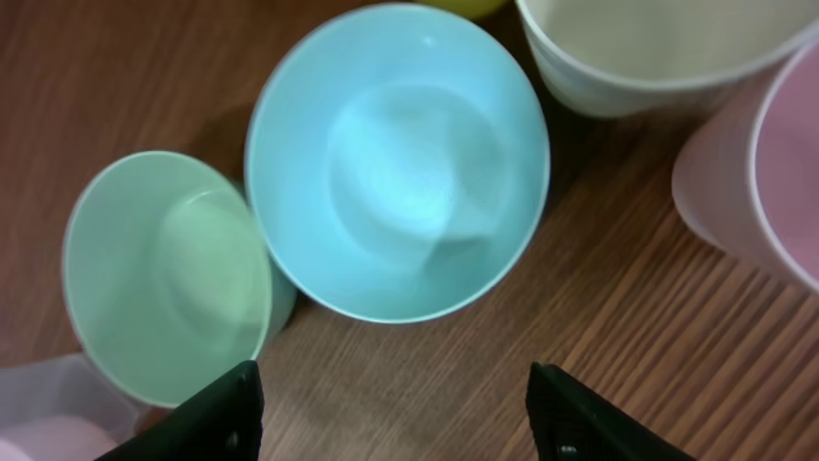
Prompt: How far to go forward till I'm level with the light blue bowl at (398, 161) (inches)? Tell me briefly.
Response: Roughly 5.0 inches.

Prompt: Compared with the jaws, is the cream bowl at (653, 51) on the left or the right? Tell me briefly.
Response: The answer is right.

Prompt: how far is the cream bowl at (653, 51) in front of gripper along the direction its pointing
Give it in inches. Tell me briefly.
Response: 4.5 inches ahead.

Prompt: move needed by the fingertips to reach the pale pink bowl at (768, 167), gripper frame
Give it in inches. Tell me briefly.
Response: 5.6 inches right, 1.0 inches up and 3.4 inches forward, gripper frame.

Prompt: Up or down from the gripper's aim in the wrist cam: how far to the cream bowl at (653, 51) (inches)? Tell me briefly.
Response: A correction of 2.6 inches up.

Prompt: Which horizontal and vertical shift centers the end effector on the light blue bowl at (398, 161) (inches)? Tell me briefly.
Response: Move 0.2 inches left and 0.6 inches up.

